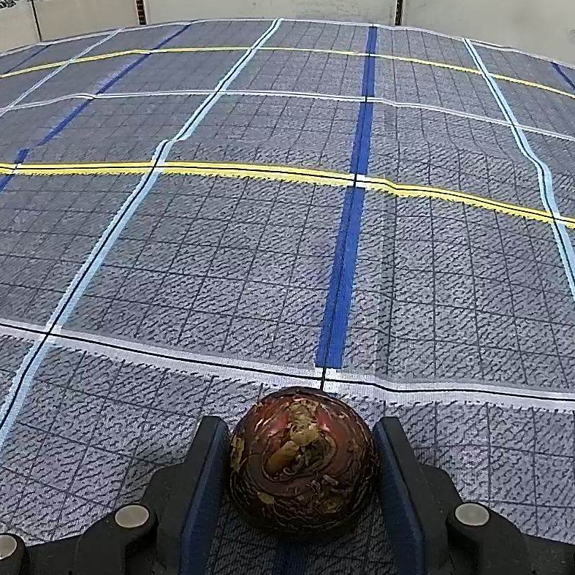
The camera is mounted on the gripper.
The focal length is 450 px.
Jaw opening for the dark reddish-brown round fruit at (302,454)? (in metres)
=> 0.036 metres
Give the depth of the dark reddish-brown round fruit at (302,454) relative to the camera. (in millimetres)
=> 97 millimetres
